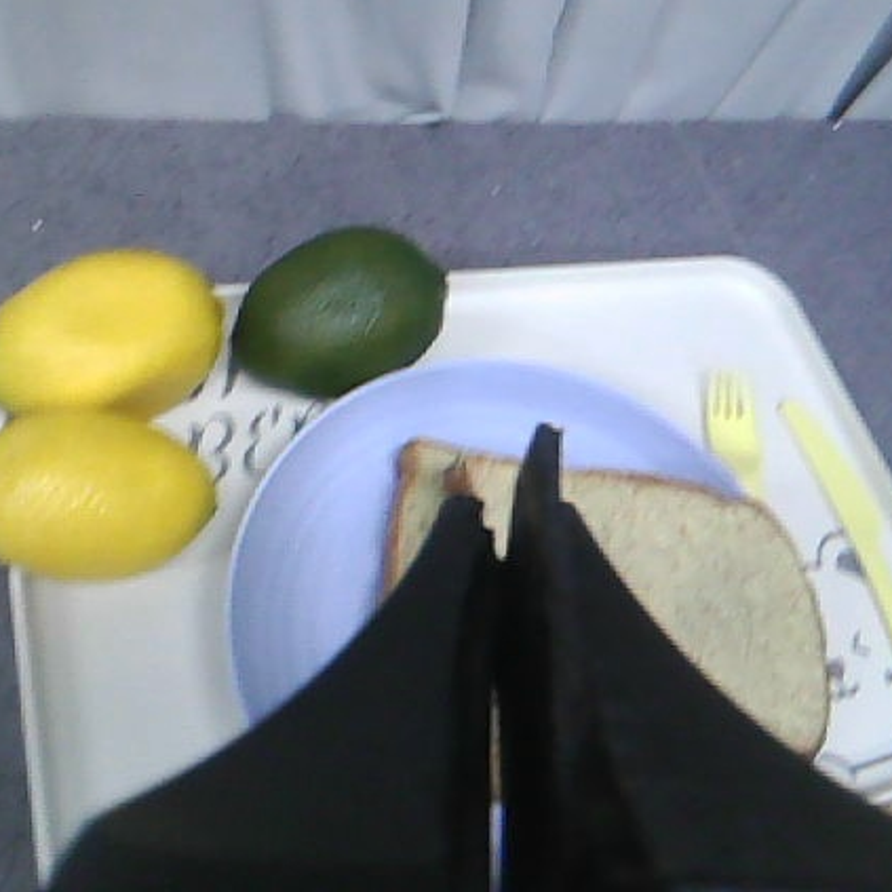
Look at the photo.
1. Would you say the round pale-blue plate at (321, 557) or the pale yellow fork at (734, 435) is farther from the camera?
The pale yellow fork
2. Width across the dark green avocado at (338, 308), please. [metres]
0.058 m
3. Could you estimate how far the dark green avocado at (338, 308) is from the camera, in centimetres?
38.9 cm
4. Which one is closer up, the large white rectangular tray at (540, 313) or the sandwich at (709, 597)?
The sandwich
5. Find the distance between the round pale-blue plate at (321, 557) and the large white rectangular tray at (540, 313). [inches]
6.4 in
